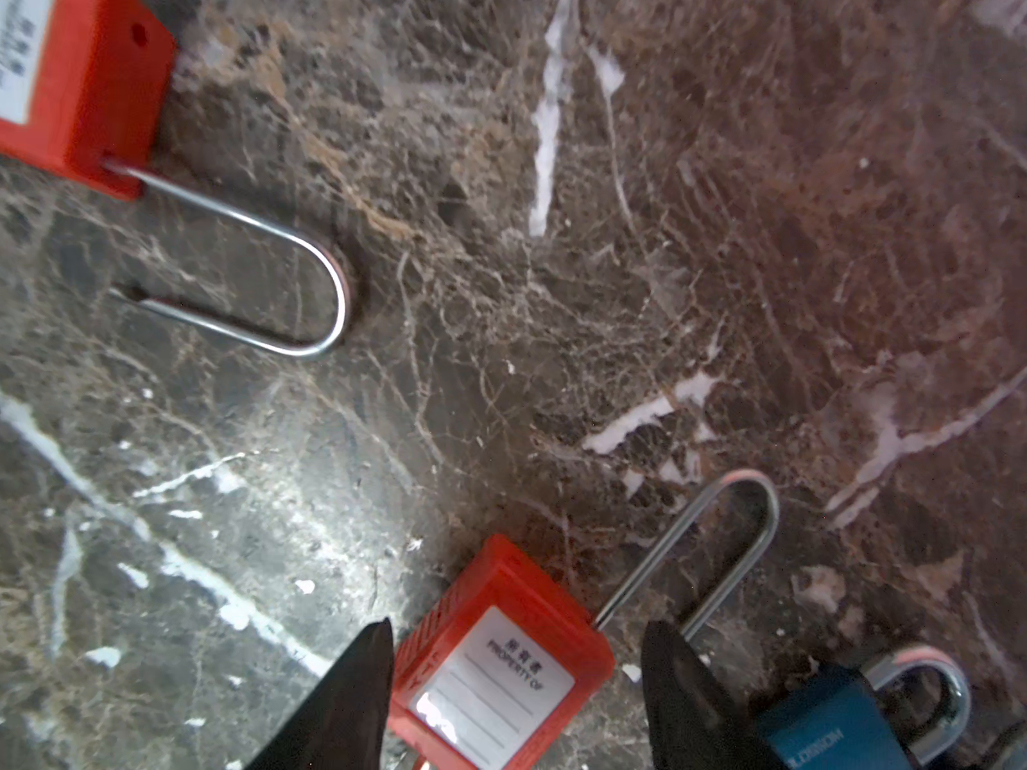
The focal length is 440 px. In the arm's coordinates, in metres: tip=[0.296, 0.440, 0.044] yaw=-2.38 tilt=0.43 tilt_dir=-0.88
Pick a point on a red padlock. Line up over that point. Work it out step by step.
Red padlock: pixel (489, 672)
Where the gripper would land: (508, 629)
Offset right in the picture ≈ -0.005 m
Offset up in the picture ≈ -0.010 m
Picture right, in the arm's axes = (cos(yaw), sin(yaw)) = (cos(-2.38), sin(-2.38)) = (-0.724, -0.690)
Picture up, in the arm's axes = (-sin(yaw), cos(yaw)) = (0.690, -0.724)
Move = offset right * picture right + offset up * picture up = -0.005 * (-0.724, -0.690) + (-0.010) * (0.690, -0.724) = (-0.003, 0.011) m
Goal = tip + move = (0.296, 0.440) + (-0.003, 0.011) = (0.293, 0.451) m
Distance to move = sqrt((-0.003)^2 + 0.011^2) = 0.011 m
Lined up before moving (within 0.02 m)? 0.011 < 0.02, so yes
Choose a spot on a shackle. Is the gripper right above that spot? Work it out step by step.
Shackle: pixel (764, 533)
Where the gripper would land: (508, 629)
Offset right in the picture ≈ 0.072 m
Offset up in the picture ≈ 0.013 m
Picture right, in the arm's axes = (cos(yaw), sin(yaw)) = (cos(-2.38), sin(-2.38)) = (-0.724, -0.690)
Picture up, in the arm's axes = (-sin(yaw), cos(yaw)) = (0.690, -0.724)
Move = offset right * picture right + offset up * picture up = 0.072 * (-0.724, -0.690) + 0.013 * (0.690, -0.724) = (-0.043, -0.059) m
Goal = tip + move = (0.296, 0.440) + (-0.043, -0.059) = (0.253, 0.381) m
Distance to move = sqrt((-0.043)^2 + (-0.059)^2) = 0.073 m
Lined up (within 0.02 m)? 0.073 >= 0.02, so no
